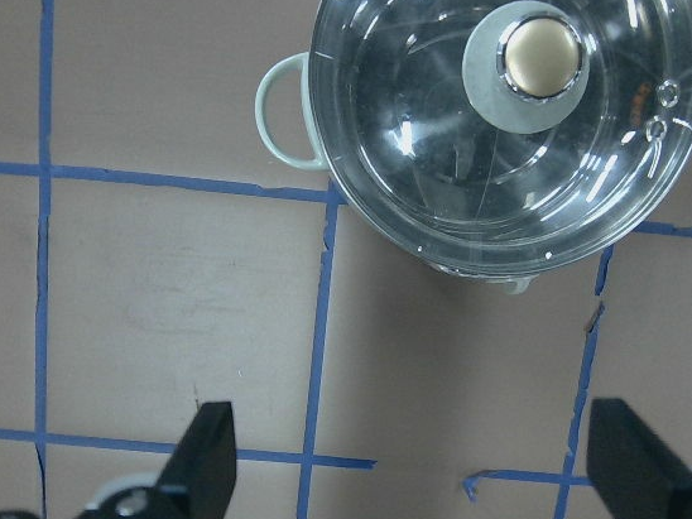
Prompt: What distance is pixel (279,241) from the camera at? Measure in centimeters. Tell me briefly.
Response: Pixel (279,241) appears at a camera distance of 50.4 centimetres.

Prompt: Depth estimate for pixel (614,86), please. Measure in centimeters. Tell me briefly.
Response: Pixel (614,86) lies at roughly 38.8 centimetres from the camera.

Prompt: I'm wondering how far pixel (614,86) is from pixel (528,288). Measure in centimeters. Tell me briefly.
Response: Between pixel (528,288) and pixel (614,86), the distance is 18.5 centimetres.

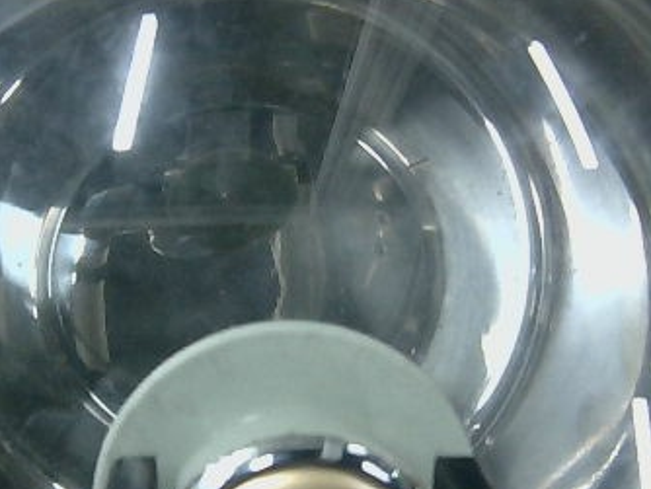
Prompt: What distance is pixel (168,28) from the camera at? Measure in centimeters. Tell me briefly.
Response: Pixel (168,28) appears at a camera distance of 23.8 centimetres.

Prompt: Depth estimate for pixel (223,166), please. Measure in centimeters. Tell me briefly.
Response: Pixel (223,166) lies at roughly 29.5 centimetres from the camera.

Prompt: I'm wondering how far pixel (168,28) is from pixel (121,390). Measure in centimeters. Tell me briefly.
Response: Between pixel (121,390) and pixel (168,28), the distance is 12.6 centimetres.

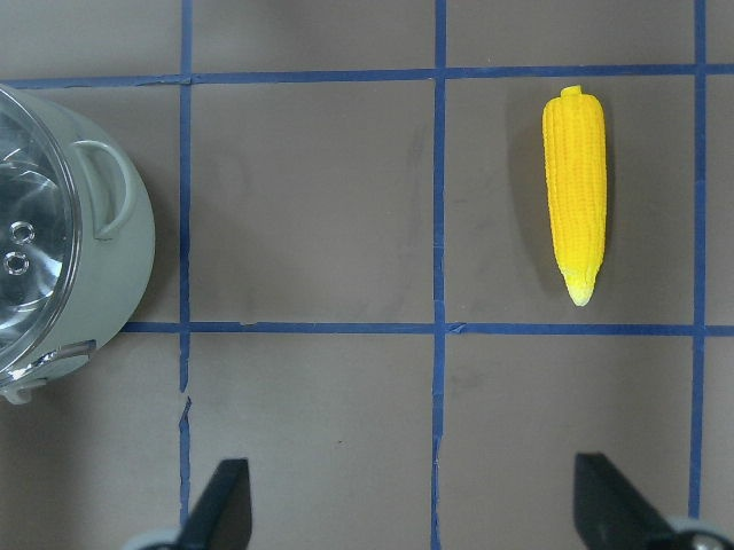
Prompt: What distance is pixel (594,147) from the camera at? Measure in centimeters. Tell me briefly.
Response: Pixel (594,147) appears at a camera distance of 44.2 centimetres.

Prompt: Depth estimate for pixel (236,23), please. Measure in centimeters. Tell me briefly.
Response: Pixel (236,23) lies at roughly 50.1 centimetres from the camera.

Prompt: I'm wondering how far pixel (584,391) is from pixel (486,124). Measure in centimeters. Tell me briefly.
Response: Between pixel (486,124) and pixel (584,391), the distance is 26.2 centimetres.

